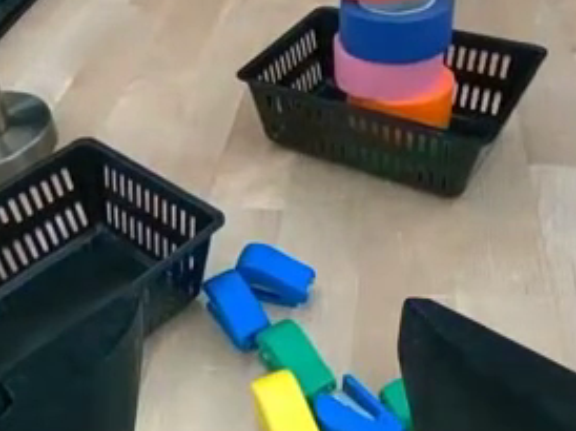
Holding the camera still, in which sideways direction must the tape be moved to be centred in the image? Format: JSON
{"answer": "left"}

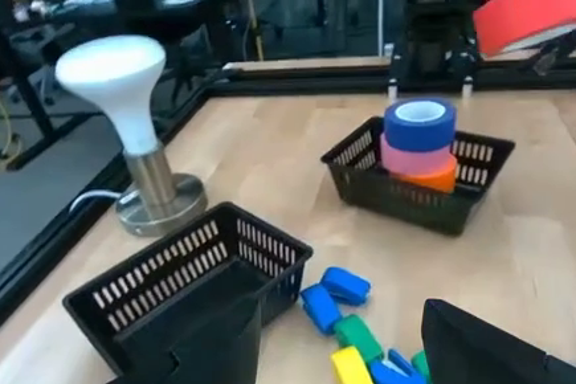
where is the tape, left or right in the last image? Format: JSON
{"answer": "right"}

